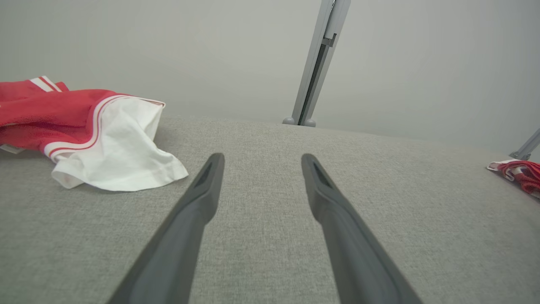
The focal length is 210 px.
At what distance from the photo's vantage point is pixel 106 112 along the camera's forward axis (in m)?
0.205

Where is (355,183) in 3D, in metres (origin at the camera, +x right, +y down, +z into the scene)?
(0.106, 0.045, 0.252)

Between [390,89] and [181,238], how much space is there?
0.757m

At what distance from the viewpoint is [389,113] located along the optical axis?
71.0cm

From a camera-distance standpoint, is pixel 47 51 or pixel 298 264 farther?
pixel 47 51

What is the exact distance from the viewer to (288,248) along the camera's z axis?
17.0cm

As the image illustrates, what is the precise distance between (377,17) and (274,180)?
56.4cm

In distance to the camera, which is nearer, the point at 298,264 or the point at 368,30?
the point at 298,264

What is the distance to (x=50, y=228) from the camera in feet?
0.498

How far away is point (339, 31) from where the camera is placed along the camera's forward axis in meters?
0.553

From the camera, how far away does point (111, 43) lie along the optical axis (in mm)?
507

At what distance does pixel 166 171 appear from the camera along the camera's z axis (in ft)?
0.656

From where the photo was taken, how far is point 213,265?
151mm

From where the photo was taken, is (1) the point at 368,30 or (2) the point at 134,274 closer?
(2) the point at 134,274

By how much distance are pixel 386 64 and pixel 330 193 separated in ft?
2.230

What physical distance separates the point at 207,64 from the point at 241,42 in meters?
0.111

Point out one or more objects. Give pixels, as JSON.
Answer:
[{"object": "folded garment", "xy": [520, 175]}]

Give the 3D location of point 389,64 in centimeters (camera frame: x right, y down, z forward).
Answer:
(36.0, -24.6, 61.2)
